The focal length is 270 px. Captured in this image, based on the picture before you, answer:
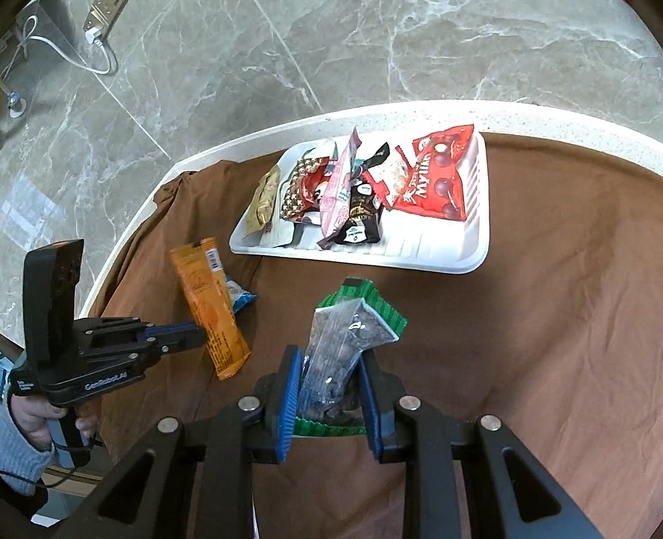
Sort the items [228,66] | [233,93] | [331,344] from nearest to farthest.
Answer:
[331,344], [228,66], [233,93]

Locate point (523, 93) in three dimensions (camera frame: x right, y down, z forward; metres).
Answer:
(0.214, -0.198, 0.196)

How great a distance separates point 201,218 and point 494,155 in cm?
46.2

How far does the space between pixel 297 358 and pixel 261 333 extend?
16.4 centimetres

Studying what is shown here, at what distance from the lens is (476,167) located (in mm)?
226

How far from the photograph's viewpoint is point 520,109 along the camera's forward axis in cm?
21.0

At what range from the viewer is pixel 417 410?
0.073m

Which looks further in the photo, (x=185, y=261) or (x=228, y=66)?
(x=228, y=66)

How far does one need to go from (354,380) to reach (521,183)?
26.0cm

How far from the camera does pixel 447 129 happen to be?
277mm

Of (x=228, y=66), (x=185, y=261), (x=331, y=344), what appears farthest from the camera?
(x=228, y=66)

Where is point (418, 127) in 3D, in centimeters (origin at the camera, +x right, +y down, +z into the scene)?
(10.8, -17.7, 29.3)

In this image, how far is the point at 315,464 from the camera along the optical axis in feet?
0.565

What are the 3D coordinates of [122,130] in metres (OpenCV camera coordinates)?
(-0.494, -0.338, 0.441)

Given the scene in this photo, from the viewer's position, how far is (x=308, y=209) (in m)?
0.277

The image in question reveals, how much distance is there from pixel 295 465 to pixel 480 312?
19.1 centimetres

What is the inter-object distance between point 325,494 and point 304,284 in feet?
0.643

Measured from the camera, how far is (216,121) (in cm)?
42.1

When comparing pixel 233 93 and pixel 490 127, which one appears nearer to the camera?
pixel 490 127

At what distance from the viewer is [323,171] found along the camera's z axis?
0.273 m

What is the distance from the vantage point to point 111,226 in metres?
0.476

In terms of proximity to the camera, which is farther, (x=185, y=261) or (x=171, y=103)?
(x=171, y=103)

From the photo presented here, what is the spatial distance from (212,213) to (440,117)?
1.256ft
